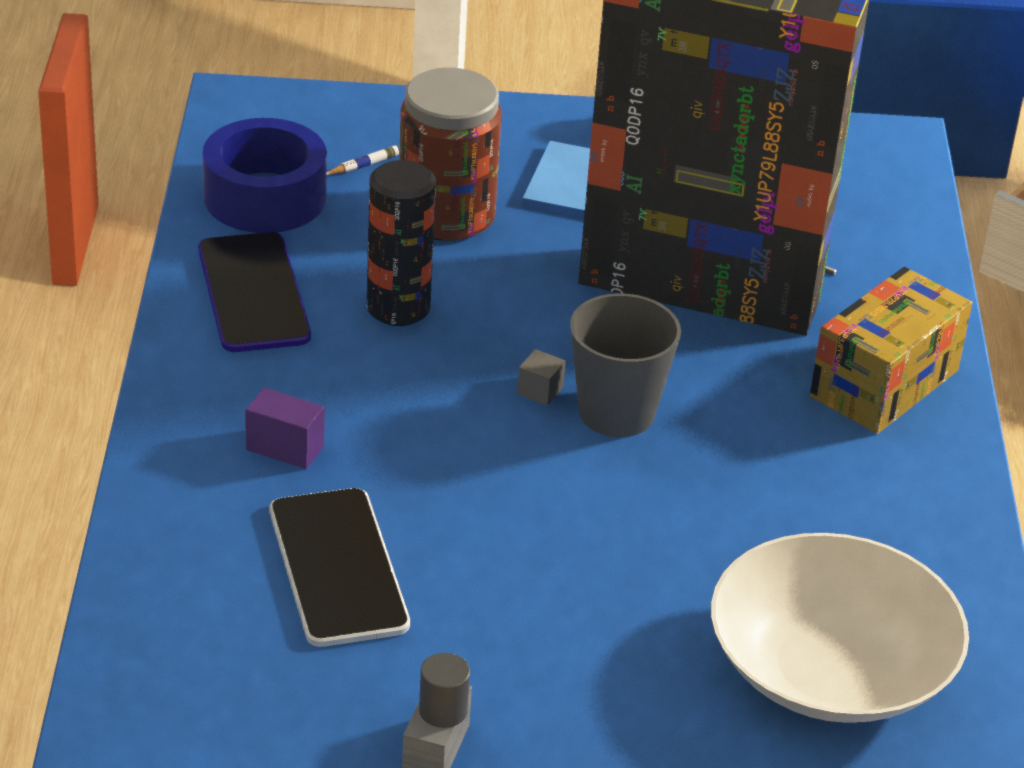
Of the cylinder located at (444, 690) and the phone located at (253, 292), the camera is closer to the cylinder.
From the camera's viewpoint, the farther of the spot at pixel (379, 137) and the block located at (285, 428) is the spot at pixel (379, 137).
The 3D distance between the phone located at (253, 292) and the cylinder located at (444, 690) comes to 0.54 metres.
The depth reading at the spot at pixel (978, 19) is 3.59 metres.
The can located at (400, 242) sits 2.06 metres from the camera.
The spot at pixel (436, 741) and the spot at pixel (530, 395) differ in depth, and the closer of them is the spot at pixel (436, 741).
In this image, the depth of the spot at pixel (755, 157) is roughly 2.04 metres.
